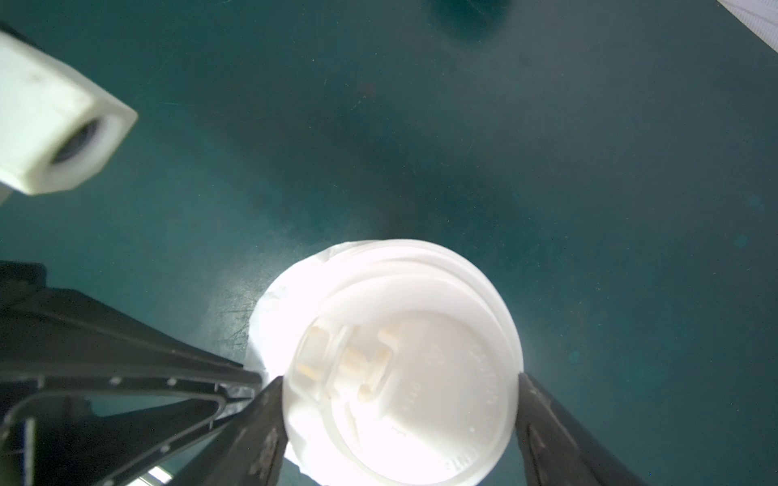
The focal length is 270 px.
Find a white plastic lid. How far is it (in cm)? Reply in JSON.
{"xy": [401, 377], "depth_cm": 8.9}
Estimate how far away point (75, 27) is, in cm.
27.7
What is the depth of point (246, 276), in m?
0.286
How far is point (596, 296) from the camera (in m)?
0.300
